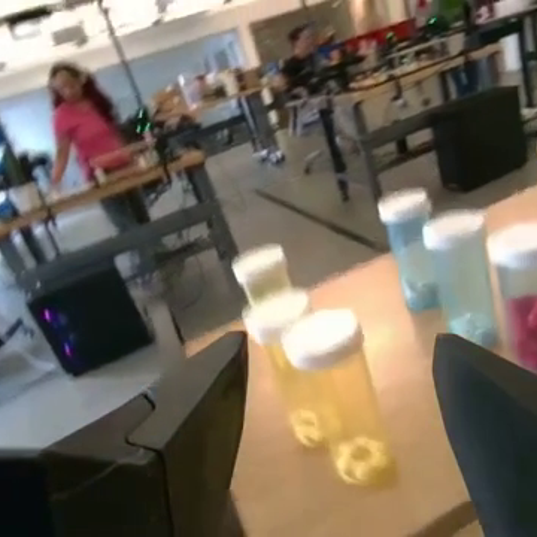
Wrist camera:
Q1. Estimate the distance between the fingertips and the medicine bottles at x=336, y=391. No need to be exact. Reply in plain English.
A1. About 2 in from the medicine bottles at x=336, y=391.

